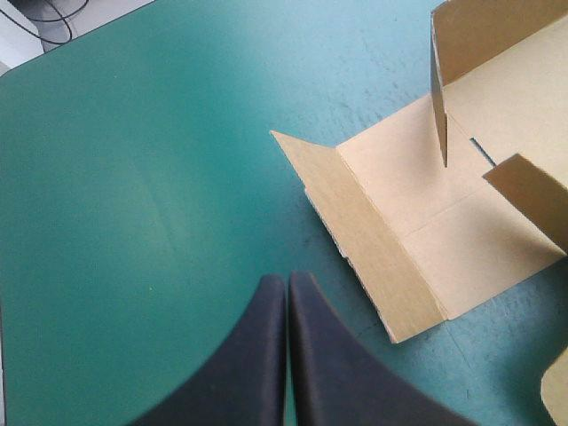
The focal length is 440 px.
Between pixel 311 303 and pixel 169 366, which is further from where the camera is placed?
pixel 169 366

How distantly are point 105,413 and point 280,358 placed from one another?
364mm

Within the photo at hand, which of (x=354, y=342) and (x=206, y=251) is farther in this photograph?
(x=206, y=251)

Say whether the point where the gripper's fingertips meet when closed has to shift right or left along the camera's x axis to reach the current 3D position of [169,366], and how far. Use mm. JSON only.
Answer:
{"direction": "left", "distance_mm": 98}

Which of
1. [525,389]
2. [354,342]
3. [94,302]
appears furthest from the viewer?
[94,302]

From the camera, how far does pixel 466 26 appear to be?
345 mm

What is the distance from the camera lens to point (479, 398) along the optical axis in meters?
0.319

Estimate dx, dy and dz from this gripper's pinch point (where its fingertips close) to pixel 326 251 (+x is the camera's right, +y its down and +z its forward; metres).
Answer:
(0.038, 0.021, 0.264)

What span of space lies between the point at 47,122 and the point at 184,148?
184 mm

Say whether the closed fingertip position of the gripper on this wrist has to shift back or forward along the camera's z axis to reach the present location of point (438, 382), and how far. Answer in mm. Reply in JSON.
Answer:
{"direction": "forward", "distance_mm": 209}

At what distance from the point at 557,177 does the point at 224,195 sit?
286 mm

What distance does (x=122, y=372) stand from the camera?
0.391 metres

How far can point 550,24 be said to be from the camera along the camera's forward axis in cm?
39.5

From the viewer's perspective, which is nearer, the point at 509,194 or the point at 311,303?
the point at 311,303

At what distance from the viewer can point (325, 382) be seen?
0.069 m

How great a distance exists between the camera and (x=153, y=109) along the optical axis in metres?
0.485

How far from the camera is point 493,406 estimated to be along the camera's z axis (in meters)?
0.316

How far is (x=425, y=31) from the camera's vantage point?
0.436 m

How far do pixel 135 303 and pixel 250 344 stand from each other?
1.186 ft

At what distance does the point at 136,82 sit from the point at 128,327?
10.67 inches

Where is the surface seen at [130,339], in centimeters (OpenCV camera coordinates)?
(-13.6, 13.4, 40.0)

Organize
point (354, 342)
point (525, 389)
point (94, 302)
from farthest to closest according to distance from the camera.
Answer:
point (94, 302) > point (525, 389) > point (354, 342)

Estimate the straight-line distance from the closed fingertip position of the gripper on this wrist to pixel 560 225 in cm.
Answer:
26.6

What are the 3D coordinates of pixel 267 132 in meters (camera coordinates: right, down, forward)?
(-0.013, -0.059, 0.439)

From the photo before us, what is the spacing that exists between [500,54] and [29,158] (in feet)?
1.645

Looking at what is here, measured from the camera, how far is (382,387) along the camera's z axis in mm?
67

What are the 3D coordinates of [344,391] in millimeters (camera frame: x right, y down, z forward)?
(10, 30, 66)
